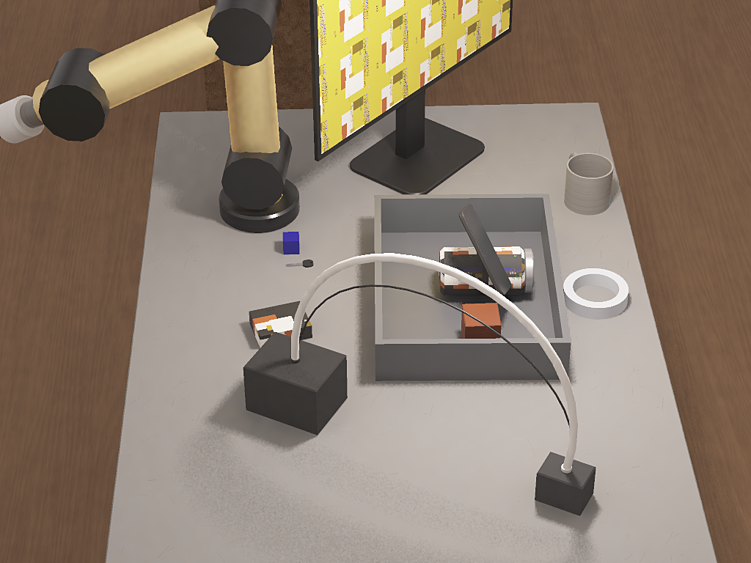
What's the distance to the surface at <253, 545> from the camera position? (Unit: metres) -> 2.41 meters
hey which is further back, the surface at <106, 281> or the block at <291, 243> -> the surface at <106, 281>
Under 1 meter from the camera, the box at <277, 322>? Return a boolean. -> false
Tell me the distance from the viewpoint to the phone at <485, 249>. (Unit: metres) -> 2.74 meters
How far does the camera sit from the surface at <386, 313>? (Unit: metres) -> 2.81 meters
